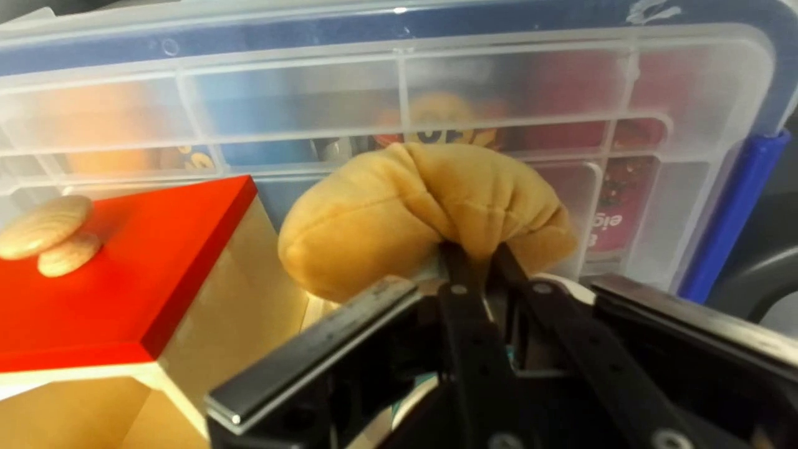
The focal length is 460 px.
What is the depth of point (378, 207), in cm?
15.2
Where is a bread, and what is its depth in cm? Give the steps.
Location: (367, 217)
Edge pixels: (278, 236), (557, 195)
Span in the image = √((557 − 278)² + (236 − 195)²) = 282 px
Actual span ≈ 9.8 cm
Distance = focal length × actual span / span in the image = 460 × 9.8 / 282 = 16.0 cm
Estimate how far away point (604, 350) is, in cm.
9.4
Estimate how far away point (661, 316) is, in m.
0.11
